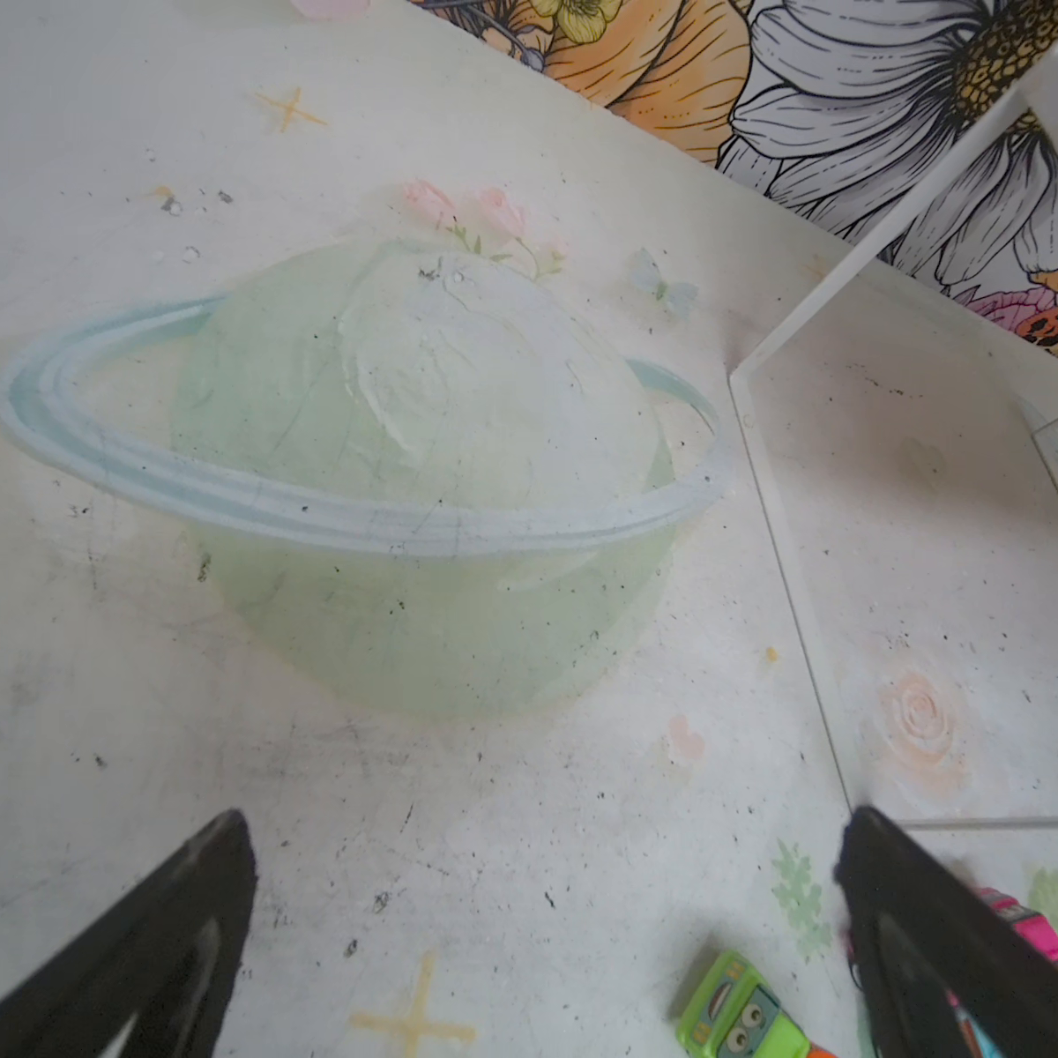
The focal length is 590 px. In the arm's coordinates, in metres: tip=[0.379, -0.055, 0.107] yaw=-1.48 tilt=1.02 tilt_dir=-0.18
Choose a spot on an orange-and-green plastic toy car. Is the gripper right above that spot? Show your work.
Orange-and-green plastic toy car: pixel (733, 1023)
Going straight down, the gripper lands at: (416, 855)
Error right in the image ≈ 0.092 m
Error up in the image ≈ -0.040 m
Image right, in the arm's axes = (cos(yaw), sin(yaw)) = (cos(-1.48), sin(-1.48)) = (0.091, -0.996)
Image up, in the arm's axes = (-sin(yaw), cos(yaw)) = (0.996, 0.091)
Move = error right × image right + error up × image up = 0.092 × (0.091, -0.996) + (-0.040) × (0.996, 0.091) = (-0.031, -0.095) m
Goal = tip + move = (0.379, -0.055) + (-0.031, -0.095) = (0.348, -0.150) m
Distance to move = √((-0.031)² + (-0.095)²) = 0.100 m
Lined up (within 0.02 m)? 0.100 ≥ 0.02, so no
